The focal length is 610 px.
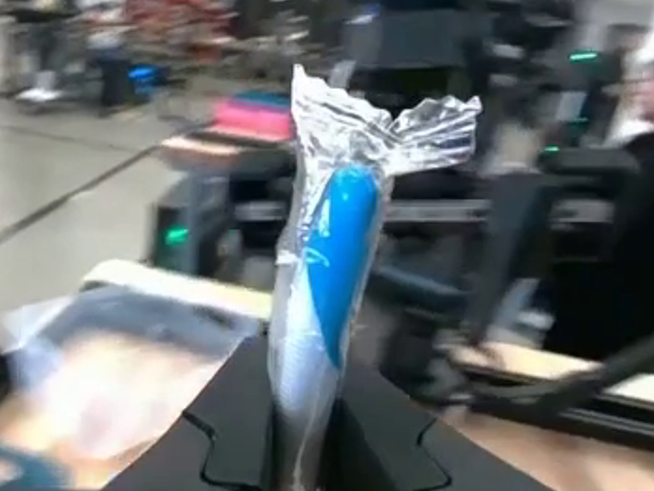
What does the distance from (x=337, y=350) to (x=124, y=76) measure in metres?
5.958

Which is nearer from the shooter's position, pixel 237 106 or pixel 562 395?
pixel 562 395

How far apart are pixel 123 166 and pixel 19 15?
209.0 centimetres

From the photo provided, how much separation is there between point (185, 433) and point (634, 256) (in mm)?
1965

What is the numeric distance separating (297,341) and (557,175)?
25.1 cm

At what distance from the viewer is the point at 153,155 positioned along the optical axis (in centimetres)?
484.9

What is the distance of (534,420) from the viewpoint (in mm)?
661

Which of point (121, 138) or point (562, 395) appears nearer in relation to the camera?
point (562, 395)

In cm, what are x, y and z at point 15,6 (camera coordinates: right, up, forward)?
(-281.5, 217.8, 523.2)

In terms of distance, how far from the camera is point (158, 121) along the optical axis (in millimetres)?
5719

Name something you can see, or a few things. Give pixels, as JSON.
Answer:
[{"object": "clear wrapper", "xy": [327, 249]}]

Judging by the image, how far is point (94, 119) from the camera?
5.463 m

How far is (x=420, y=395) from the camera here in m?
0.645

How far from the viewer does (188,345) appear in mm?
641

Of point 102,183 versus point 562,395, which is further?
point 102,183

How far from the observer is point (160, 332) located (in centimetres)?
65.0

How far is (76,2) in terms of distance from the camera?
5.282 metres

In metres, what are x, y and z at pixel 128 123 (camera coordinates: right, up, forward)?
(-1.868, 1.154, 5.573)
